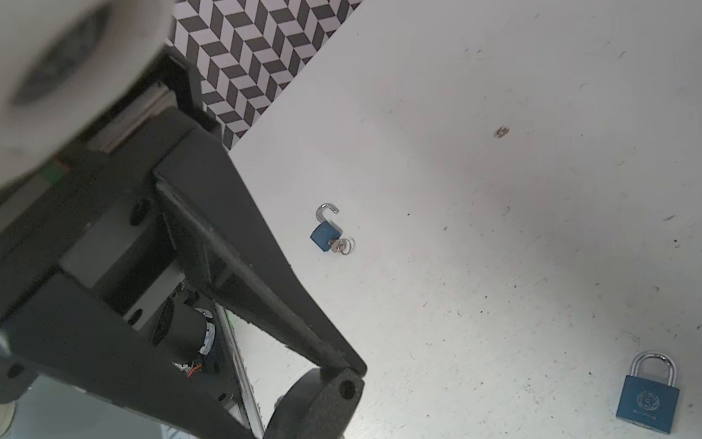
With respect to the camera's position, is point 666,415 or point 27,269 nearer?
point 27,269

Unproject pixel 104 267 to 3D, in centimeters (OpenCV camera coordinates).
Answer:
(-6.7, 1.3, 10.5)

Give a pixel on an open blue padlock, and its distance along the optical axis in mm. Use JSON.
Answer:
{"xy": [329, 232], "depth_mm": 430}

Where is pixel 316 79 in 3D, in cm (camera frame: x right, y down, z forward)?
(-4.8, -17.2, 59.9)

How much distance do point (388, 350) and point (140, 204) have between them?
27.3 centimetres

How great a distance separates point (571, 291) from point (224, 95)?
52.0 centimetres

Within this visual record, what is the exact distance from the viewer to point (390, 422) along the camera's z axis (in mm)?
308

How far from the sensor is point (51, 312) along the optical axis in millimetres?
79

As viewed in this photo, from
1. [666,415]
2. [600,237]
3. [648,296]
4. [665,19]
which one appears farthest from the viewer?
[665,19]

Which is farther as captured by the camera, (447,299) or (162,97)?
(447,299)

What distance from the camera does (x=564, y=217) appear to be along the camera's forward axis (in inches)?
13.02

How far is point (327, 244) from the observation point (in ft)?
1.408

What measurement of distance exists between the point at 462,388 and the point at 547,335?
0.066 meters

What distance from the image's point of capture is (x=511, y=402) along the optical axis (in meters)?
0.280

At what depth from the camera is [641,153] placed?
1.083 feet

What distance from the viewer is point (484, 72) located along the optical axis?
447 millimetres

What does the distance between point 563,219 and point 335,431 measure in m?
0.277

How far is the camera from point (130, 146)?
99 mm

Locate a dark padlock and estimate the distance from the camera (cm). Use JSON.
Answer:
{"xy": [311, 419], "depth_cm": 10.7}
